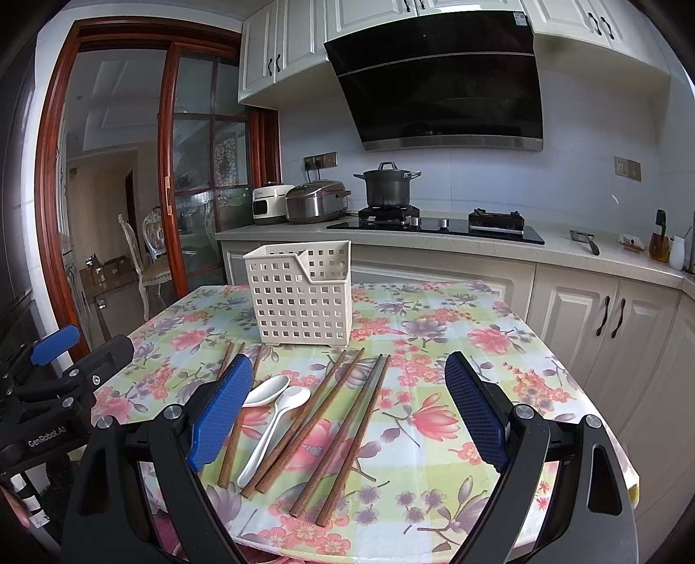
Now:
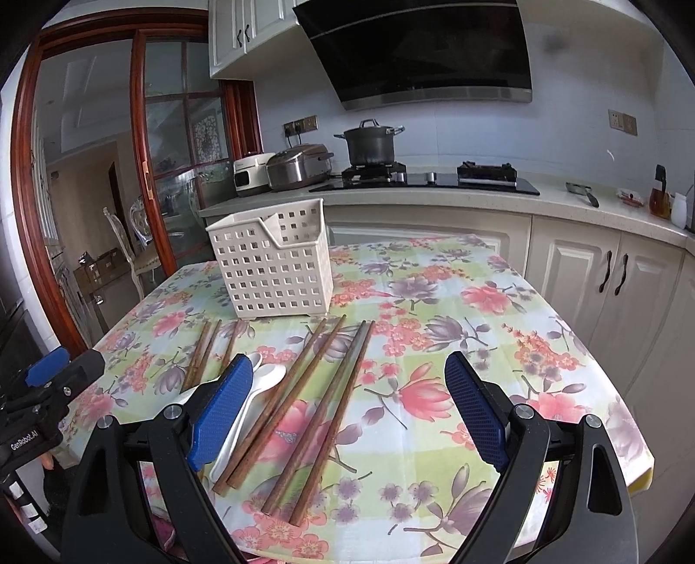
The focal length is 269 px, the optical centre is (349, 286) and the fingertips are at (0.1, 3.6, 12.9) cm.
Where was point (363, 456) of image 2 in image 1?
[381, 468]
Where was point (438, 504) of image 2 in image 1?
[446, 508]
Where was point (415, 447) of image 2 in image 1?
[427, 461]
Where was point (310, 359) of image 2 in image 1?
[333, 385]
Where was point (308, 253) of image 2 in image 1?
[336, 290]
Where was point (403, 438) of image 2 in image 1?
[416, 454]
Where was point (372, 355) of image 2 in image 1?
[388, 384]
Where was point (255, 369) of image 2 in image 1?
[283, 388]
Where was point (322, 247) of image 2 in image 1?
[348, 286]
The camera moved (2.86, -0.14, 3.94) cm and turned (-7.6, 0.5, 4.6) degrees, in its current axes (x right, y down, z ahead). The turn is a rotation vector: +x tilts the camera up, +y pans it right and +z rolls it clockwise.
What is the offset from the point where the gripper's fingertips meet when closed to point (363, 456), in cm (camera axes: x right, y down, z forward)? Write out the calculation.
Same point in image 1: (381, 468)
Lens distortion: too large to triangulate
Estimated depth ≈ 18.3 cm
Right of the camera ≈ 1.1 cm
Down from the camera ≈ 13.5 cm
Offset = (right, down, depth) − fingertips = (1.1, 13.5, 18.3) − (0.1, 3.6, 12.9) = (1.0, 9.9, 5.4) cm
Between the fingers? no
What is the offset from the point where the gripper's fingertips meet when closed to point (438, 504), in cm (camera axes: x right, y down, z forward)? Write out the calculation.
Same point in image 1: (446, 508)
Lens distortion: too large to triangulate
Estimated depth ≈ 13.5 cm
Right of the camera ≈ 6.3 cm
Down from the camera ≈ 15.4 cm
Offset = (right, down, depth) − fingertips = (6.3, 15.4, 13.5) − (0.1, 3.6, 12.9) = (6.2, 11.8, 0.6) cm
Between the fingers? no
